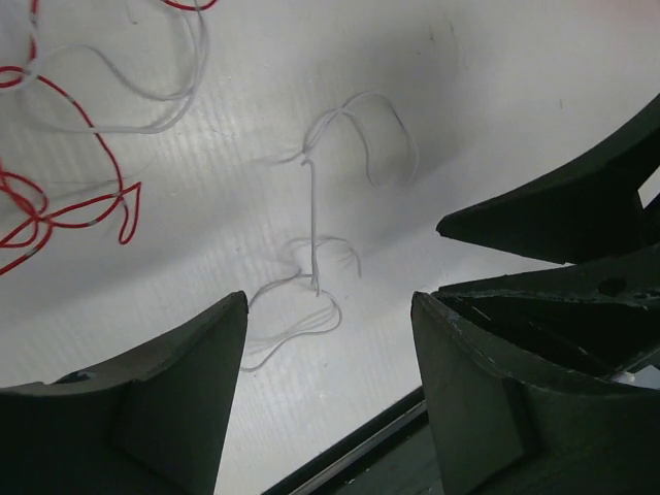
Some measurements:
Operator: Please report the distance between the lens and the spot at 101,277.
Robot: Somewhere near 0.171 meters.
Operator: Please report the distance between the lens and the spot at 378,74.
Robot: Somewhere near 0.217 meters.
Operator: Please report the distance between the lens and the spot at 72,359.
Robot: Somewhere near 0.173 meters.
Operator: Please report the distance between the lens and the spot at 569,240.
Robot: Somewhere near 0.213 meters.
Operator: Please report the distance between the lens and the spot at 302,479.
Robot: Somewhere near 0.265 meters.
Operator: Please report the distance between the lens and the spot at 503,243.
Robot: Somewhere near 0.228 meters.
